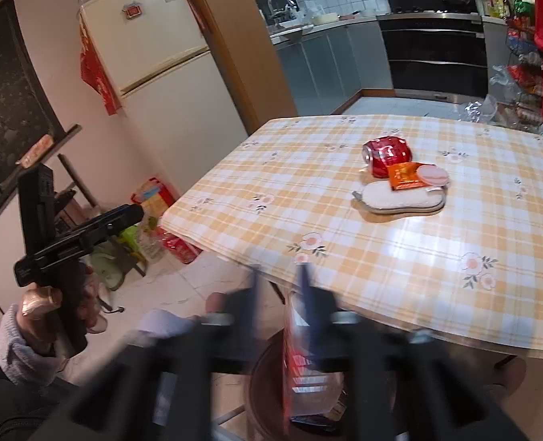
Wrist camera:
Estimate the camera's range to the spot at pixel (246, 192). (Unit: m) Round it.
0.60 metres

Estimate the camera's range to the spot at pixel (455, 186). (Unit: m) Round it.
0.37 metres

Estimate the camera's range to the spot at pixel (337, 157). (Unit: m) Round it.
0.57 metres

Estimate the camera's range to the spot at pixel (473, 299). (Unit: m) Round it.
0.23 metres

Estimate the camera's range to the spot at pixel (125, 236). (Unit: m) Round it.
1.22 metres

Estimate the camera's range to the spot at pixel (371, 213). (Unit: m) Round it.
0.41 metres

